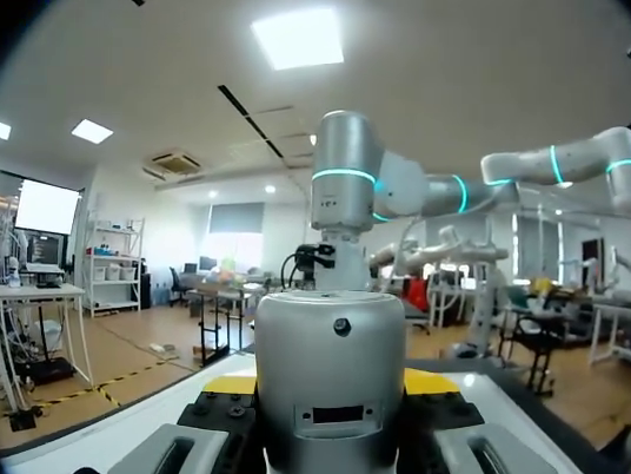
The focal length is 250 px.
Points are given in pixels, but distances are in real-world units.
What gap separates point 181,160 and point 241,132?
142.8 cm

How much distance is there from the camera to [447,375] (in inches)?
16.70

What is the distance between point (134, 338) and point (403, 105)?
4031 millimetres

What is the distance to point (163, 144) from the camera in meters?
2.97

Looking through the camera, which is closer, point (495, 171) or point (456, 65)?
point (495, 171)

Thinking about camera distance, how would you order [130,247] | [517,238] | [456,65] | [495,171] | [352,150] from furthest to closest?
[130,247]
[517,238]
[456,65]
[495,171]
[352,150]

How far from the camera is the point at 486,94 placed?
1.65 metres

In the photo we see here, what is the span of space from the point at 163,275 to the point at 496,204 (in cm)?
560.8

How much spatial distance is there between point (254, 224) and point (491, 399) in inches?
196.87

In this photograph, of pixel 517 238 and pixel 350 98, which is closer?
pixel 350 98

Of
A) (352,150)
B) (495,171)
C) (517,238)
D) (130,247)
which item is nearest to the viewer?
(352,150)

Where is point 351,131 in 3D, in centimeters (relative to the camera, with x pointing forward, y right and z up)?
(34.9, 5.1, 15.9)

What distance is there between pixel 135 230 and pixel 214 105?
10.843 feet

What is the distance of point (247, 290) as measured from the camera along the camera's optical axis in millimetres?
2236

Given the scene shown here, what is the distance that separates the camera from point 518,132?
1984 millimetres

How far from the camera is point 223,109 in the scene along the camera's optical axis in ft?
7.81

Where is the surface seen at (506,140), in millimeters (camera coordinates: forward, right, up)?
(2223, 2279, 1262)

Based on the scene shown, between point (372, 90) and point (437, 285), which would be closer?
point (372, 90)

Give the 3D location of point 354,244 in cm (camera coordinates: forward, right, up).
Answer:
(35.7, 5.7, -1.1)

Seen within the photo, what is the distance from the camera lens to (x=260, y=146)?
10.921ft

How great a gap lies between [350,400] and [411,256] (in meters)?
1.52

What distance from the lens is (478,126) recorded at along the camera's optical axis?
2.17 m

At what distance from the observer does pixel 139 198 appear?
13.512 feet
